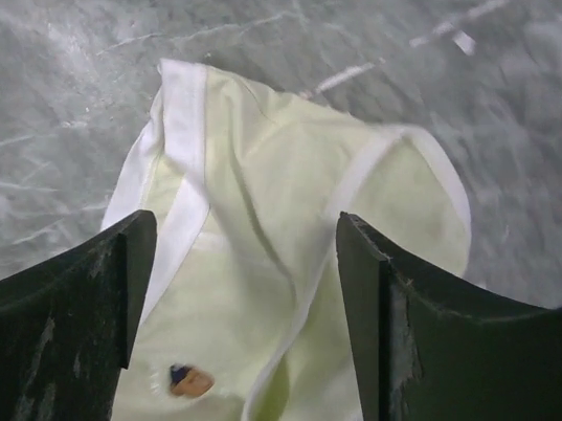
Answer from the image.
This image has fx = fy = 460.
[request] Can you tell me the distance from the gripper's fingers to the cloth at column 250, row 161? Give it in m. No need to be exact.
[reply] 0.03
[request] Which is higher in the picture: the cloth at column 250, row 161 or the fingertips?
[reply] the cloth at column 250, row 161
